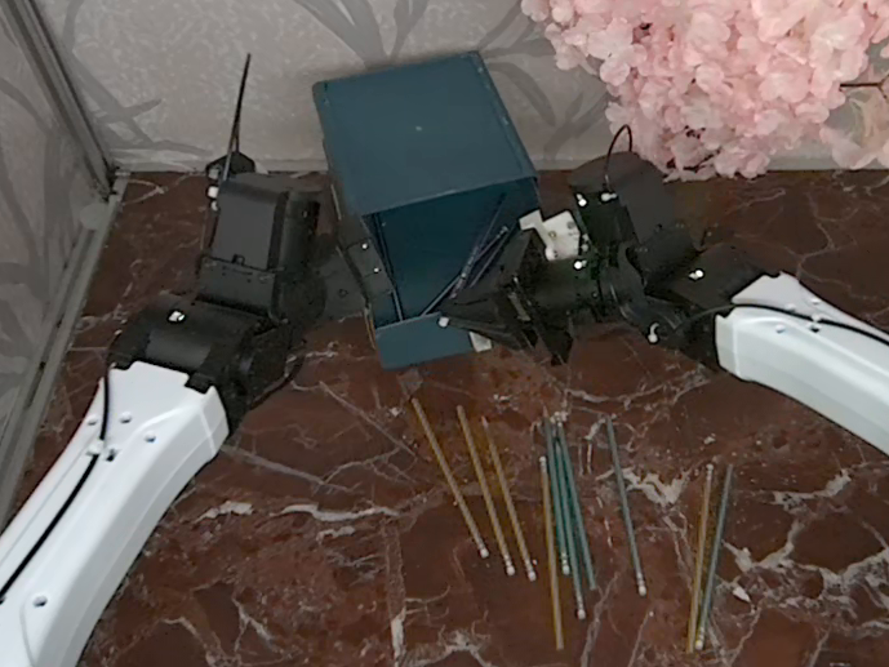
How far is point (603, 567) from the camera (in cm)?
90.0
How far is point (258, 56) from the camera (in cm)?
114.1
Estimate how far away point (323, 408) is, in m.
1.014
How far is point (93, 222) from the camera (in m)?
1.224
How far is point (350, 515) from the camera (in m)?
0.933
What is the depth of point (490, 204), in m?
0.926
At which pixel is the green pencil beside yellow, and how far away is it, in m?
(703, 625), 0.860 m
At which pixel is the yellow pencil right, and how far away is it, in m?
(710, 471), 0.960 m
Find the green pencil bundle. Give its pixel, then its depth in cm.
(568, 497), 93.7 cm
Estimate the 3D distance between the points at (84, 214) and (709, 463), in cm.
84.2
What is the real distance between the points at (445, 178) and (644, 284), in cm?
29.7
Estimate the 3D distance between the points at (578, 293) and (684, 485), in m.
0.322
